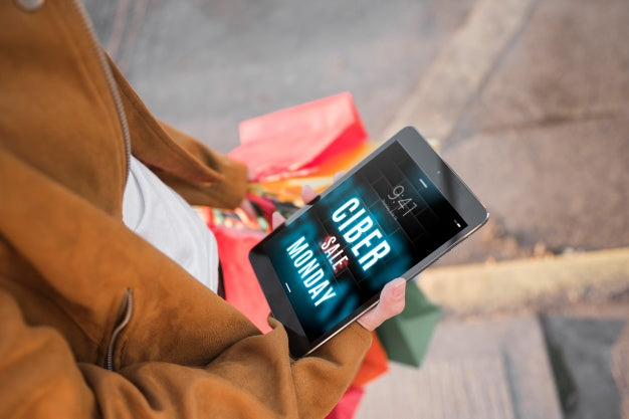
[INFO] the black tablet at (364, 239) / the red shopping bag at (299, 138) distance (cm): 23.5
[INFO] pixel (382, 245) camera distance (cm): 72.0
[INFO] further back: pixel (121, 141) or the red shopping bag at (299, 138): red shopping bag at (299, 138)
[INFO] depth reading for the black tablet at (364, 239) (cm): 72.9
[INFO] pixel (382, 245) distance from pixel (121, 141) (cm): 23.8
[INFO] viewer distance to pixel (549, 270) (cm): 112.4
